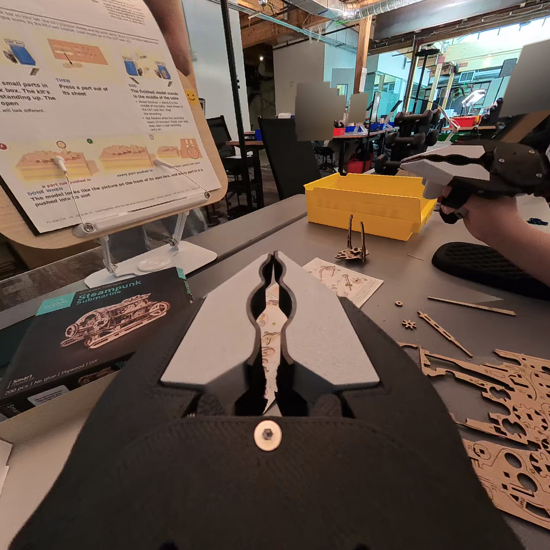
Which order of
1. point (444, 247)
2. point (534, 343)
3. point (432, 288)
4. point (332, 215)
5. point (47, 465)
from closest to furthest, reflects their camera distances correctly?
1. point (47, 465)
2. point (534, 343)
3. point (432, 288)
4. point (444, 247)
5. point (332, 215)

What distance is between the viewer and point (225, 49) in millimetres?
4565

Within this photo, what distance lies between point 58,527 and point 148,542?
0.016m

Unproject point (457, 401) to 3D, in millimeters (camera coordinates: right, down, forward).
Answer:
(180, 125, 228)

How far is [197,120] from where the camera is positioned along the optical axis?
430 millimetres

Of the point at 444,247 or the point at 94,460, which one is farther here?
the point at 444,247

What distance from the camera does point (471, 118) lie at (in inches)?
119.12

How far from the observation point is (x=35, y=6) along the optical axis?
0.282 m

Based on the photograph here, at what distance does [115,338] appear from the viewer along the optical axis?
0.273m

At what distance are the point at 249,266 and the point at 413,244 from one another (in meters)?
0.518

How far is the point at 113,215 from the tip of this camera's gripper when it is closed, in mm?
289

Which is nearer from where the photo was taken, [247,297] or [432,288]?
[247,297]

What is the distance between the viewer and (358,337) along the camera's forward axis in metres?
0.077

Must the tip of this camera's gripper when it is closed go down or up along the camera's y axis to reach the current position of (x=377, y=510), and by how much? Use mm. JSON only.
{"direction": "down", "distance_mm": 55}

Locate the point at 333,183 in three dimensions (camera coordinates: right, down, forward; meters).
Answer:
(0.188, -0.293, 0.738)

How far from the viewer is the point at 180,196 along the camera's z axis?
397 mm

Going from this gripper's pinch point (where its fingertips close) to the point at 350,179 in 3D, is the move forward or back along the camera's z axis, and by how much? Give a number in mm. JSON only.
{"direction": "forward", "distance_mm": 576}

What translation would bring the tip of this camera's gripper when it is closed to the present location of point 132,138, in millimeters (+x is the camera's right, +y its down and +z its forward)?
(-216, -193, 198)

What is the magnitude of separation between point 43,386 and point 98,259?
2.377 meters

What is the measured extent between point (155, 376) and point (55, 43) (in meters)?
0.462

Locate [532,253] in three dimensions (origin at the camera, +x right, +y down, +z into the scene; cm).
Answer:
(35.6, -2.9, 31.8)

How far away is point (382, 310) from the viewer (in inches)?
13.58

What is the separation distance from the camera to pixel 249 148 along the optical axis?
2.422 meters

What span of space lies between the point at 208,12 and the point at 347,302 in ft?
20.591

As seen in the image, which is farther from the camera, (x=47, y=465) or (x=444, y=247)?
(x=444, y=247)

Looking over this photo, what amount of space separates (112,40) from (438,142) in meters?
2.172

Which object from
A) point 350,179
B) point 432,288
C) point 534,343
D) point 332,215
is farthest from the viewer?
point 350,179
